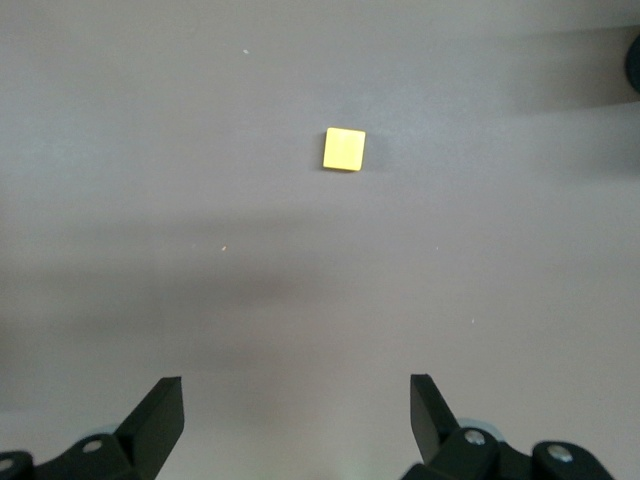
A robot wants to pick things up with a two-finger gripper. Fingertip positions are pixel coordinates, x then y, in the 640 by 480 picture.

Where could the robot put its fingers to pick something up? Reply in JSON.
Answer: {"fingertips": [[317, 146], [369, 153]]}

